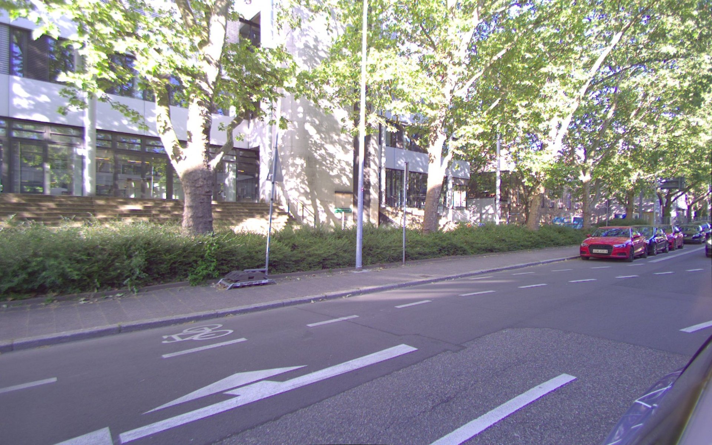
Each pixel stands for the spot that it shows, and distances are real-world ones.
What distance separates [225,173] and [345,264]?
14.8m

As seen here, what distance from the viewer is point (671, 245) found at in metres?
19.3

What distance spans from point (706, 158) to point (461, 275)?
132 ft

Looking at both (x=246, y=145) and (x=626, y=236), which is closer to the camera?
(x=626, y=236)

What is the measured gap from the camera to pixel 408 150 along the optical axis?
103 ft

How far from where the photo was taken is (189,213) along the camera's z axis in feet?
27.8

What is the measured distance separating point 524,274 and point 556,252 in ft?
24.6

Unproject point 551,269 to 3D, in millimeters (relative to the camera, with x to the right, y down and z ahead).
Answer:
(6589, 1604, 12111)

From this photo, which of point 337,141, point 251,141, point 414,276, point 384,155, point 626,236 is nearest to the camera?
point 414,276

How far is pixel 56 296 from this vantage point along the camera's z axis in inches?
248

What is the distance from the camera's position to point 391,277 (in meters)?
9.52

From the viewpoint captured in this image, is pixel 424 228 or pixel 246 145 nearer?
pixel 424 228

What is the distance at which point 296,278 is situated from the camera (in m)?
8.90

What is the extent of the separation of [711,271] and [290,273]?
41.5ft

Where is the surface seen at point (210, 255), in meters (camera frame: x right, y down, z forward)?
(-3.07, 0.78, 8.03)

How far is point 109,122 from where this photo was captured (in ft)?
57.8

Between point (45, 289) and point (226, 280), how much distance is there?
304cm

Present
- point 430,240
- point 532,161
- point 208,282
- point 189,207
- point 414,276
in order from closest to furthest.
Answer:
1. point 208,282
2. point 189,207
3. point 414,276
4. point 430,240
5. point 532,161

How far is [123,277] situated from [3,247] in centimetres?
198

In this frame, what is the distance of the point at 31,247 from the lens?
6186 millimetres

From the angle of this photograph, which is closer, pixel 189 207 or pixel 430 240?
pixel 189 207

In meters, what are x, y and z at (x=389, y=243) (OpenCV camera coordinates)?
(1.27, 0.81, 12.05)

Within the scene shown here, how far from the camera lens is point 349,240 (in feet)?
38.4
